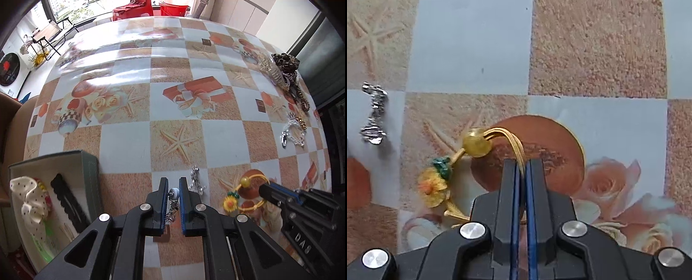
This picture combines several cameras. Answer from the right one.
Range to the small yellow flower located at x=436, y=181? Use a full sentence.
The distance between the lens and the small yellow flower located at x=436, y=181 is 5.8 inches.

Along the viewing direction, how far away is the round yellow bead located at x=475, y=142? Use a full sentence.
The round yellow bead located at x=475, y=142 has a depth from the camera of 5.7 inches.

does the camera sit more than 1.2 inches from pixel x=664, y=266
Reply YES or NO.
YES

